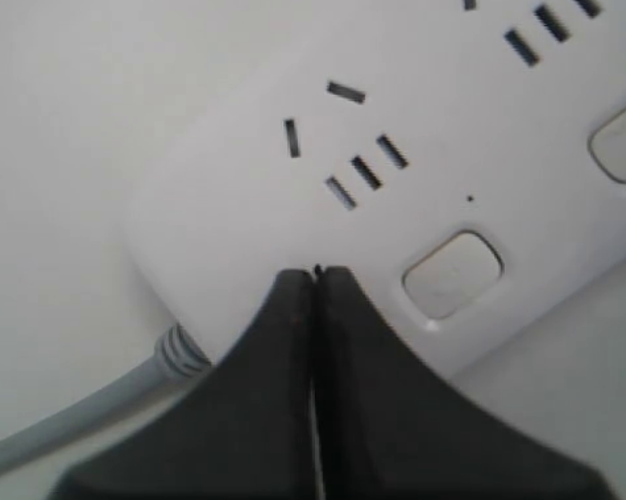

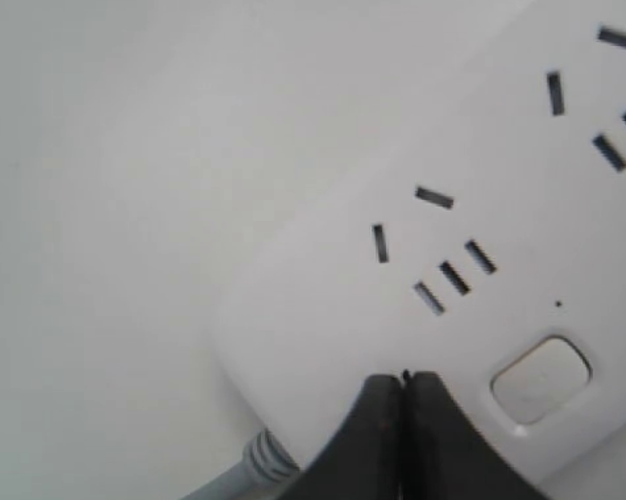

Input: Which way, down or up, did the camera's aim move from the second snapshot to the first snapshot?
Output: Down
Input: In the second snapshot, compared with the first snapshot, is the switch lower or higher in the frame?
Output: Lower
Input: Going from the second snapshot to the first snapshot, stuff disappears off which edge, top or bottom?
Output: Top
